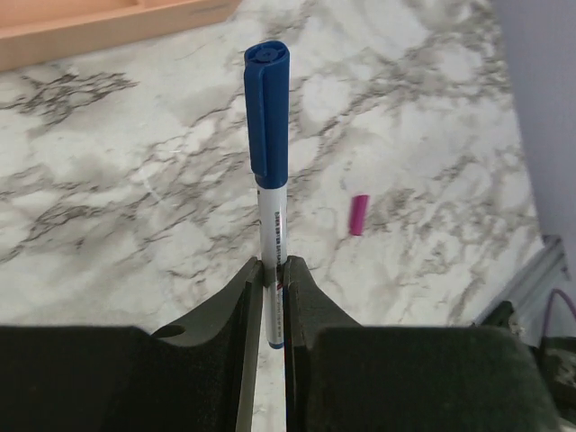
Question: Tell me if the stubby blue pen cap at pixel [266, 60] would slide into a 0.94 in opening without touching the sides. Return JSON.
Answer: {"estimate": true}

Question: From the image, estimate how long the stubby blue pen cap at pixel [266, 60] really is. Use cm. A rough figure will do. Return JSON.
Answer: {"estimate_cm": 4}

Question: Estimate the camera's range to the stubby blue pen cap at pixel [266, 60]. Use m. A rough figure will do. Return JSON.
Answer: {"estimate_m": 0.09}

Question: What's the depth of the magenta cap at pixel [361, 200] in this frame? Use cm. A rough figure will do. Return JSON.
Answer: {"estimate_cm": 35}

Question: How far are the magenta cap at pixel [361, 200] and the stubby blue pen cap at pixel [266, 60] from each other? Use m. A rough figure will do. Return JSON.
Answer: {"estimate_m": 0.27}

